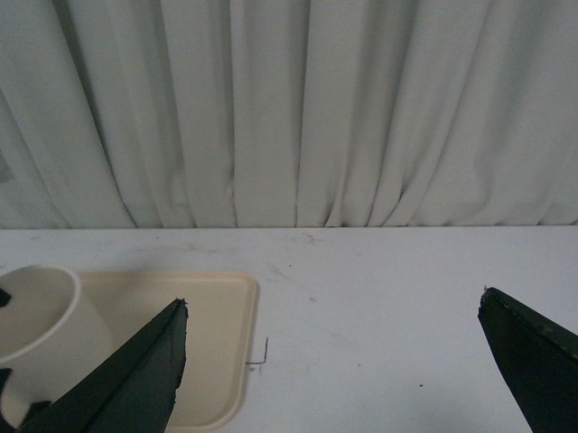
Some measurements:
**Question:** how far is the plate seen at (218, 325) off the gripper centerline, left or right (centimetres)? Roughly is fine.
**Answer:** left: 10

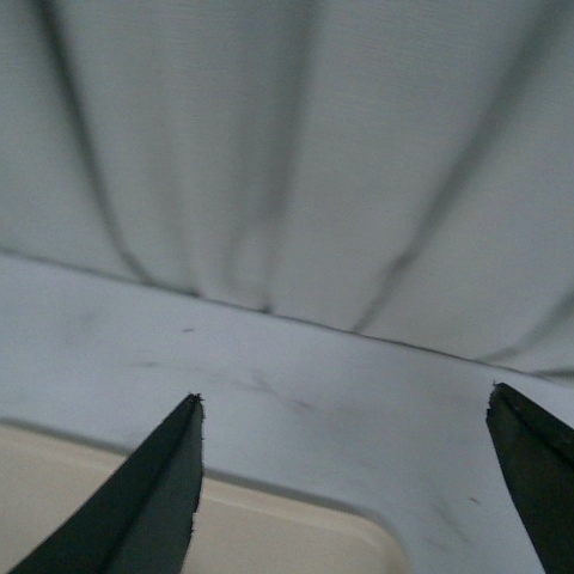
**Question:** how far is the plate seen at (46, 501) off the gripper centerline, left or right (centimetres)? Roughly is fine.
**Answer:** left: 15

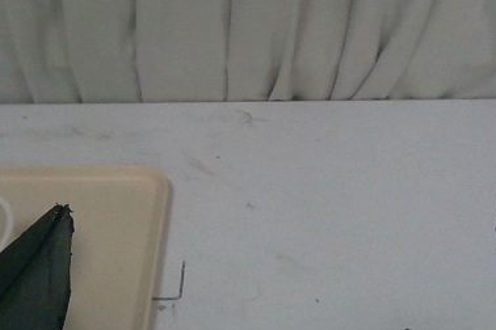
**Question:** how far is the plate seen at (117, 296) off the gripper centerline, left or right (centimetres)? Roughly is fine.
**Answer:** left: 9

